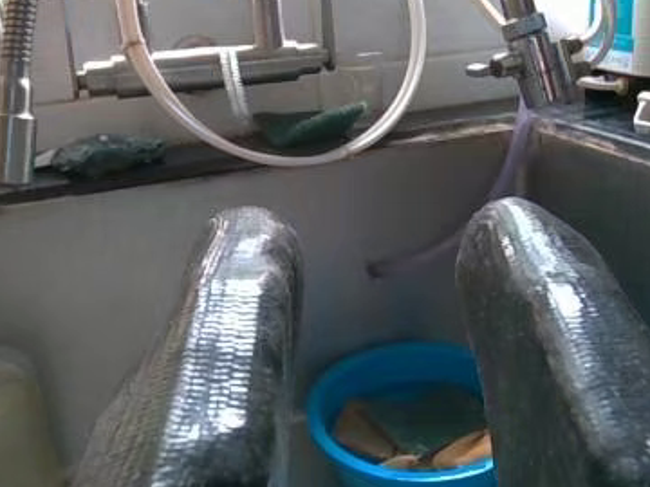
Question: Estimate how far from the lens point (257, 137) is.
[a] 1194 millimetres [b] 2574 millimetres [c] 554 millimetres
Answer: c

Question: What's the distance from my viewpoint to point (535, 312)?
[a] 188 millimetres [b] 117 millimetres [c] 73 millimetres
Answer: c

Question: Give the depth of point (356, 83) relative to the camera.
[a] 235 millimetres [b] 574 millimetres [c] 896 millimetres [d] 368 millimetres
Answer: b

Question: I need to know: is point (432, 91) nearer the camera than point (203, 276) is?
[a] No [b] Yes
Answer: a

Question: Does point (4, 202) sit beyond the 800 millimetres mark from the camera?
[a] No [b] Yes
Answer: a

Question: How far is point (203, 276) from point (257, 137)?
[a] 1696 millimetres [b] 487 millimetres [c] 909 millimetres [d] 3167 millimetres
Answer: b

